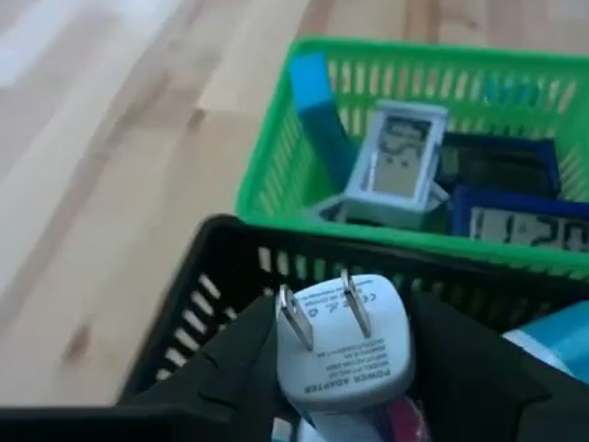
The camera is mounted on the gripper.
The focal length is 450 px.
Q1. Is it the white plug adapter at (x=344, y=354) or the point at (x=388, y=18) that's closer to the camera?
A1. the white plug adapter at (x=344, y=354)

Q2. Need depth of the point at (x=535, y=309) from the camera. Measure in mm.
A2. roughly 145 millimetres

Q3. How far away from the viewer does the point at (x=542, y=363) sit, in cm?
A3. roughly 6.9 centimetres

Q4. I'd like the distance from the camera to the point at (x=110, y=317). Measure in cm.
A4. roughly 19.9 centimetres

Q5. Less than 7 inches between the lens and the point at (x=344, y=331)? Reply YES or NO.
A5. YES

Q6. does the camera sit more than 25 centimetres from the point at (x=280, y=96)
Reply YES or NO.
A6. NO

